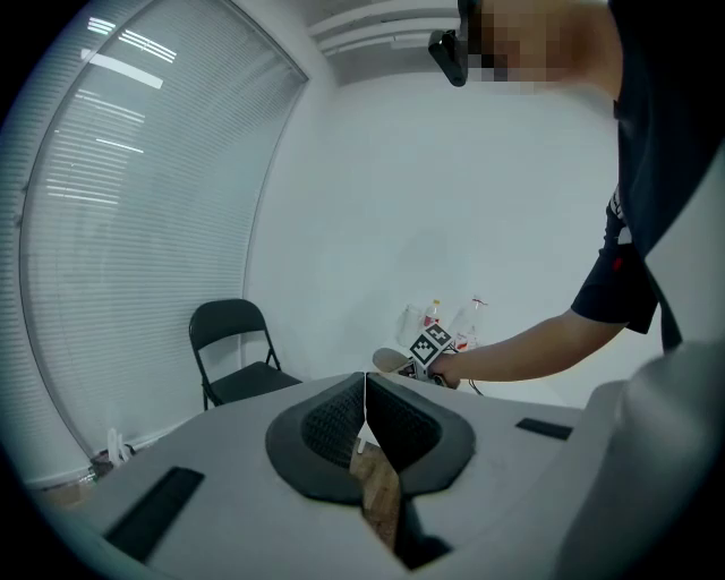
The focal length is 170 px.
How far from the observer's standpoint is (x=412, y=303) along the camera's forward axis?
814 mm

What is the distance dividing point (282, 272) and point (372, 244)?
633 millimetres

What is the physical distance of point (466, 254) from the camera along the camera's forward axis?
72.0 cm

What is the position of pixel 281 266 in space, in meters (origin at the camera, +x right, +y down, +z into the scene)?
(-0.555, -0.151, 1.077)

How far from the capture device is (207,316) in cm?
63.3

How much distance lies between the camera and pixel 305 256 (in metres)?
1.03

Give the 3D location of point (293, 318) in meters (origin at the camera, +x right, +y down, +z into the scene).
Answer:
(-0.464, 0.196, 1.072)

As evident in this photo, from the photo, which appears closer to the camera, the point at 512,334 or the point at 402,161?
the point at 512,334

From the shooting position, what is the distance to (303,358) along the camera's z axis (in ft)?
3.48

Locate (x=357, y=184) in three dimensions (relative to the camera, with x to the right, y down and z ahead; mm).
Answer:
(-40, -618, 909)

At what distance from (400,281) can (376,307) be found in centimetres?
18.3

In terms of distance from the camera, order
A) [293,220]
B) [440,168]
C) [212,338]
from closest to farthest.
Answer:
1. [212,338]
2. [440,168]
3. [293,220]

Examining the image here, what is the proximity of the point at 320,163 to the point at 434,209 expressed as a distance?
83.0 centimetres

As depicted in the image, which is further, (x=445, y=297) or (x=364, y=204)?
(x=364, y=204)

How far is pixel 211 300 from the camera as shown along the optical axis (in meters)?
0.71

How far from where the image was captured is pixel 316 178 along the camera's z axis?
100.4 centimetres

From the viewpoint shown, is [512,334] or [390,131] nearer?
[512,334]

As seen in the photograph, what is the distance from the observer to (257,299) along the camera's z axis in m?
0.97

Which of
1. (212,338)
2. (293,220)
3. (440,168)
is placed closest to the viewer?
(212,338)

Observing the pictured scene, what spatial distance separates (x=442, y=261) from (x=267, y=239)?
100.0 cm

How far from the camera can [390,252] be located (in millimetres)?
852

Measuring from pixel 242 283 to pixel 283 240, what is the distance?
386 millimetres

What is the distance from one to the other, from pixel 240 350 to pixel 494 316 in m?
1.45
